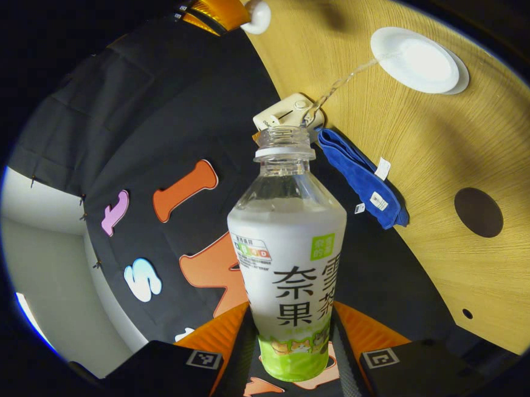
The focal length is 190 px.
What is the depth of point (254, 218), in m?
0.08
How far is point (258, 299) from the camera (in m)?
0.09
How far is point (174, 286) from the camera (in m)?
0.58
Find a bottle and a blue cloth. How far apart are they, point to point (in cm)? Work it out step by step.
Bottle: pixel (288, 214), depth ≈ 7.6 cm
Blue cloth: pixel (345, 156), depth ≈ 45.0 cm
Offset across the image ≈ 23.4 cm
Depth offset = 45.0 - 7.6 = 37.4 cm
Total distance = √(offset across the image² + depth offset²) = √(23.4² + 37.4²) = 44.1 cm
